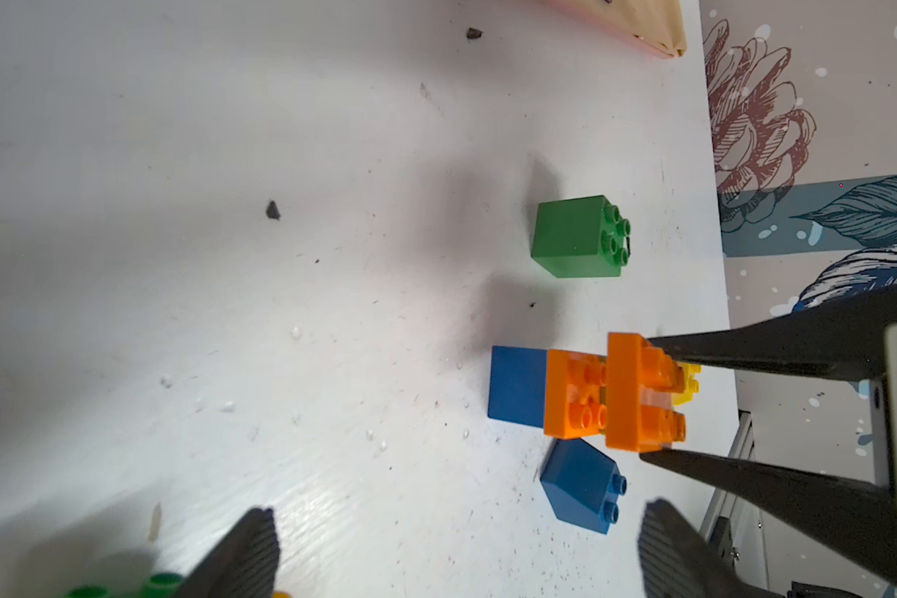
Prompt: If the orange brick at pixel (643,374) were shoved to the right across the picture, would it head toward the edge or the middle?
Options: the middle | the edge
Response: the edge

Prompt: If the photo is cropped starting at the upper edge, would the green brick at pixel (580,228) be removed before the orange brick at pixel (643,374)?
Options: no | yes
Response: yes

Prompt: If you swept your gaze across the photo from one side edge to the other, which edge, left or right, should you start from to reach the orange brick at pixel (643,374) as late as possible?
Options: left | right
Response: left

Prompt: If someone viewed this photo upside down, would the blue brick at pixel (580,478) look higher than the green brick at pixel (580,228) to them?
Options: yes | no
Response: yes

